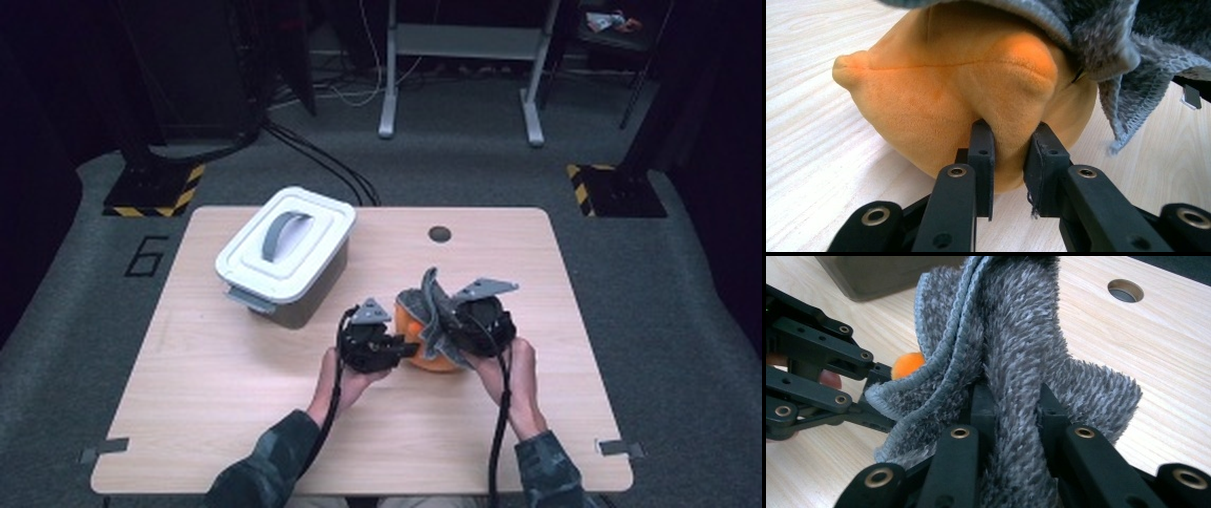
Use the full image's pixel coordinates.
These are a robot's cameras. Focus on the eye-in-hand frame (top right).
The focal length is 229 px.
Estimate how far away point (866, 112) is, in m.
0.101
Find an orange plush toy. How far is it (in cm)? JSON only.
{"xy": [945, 98], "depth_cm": 9.5}
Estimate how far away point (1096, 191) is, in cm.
6.0
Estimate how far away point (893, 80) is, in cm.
9.6
